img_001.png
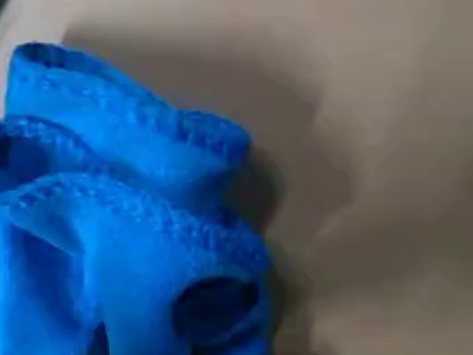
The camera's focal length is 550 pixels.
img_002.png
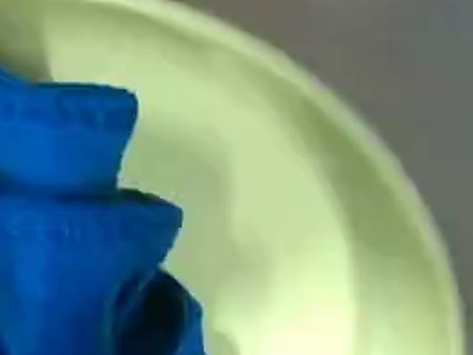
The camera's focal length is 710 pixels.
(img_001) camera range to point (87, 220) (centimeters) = 11
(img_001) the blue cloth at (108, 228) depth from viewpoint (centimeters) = 11
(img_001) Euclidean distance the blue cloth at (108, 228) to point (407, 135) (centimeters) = 8
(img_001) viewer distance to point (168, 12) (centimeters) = 13
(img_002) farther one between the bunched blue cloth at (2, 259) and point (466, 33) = point (466, 33)
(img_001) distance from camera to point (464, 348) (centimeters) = 18
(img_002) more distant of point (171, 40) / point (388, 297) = point (388, 297)
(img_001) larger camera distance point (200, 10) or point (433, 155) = point (433, 155)
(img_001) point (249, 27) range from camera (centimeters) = 13
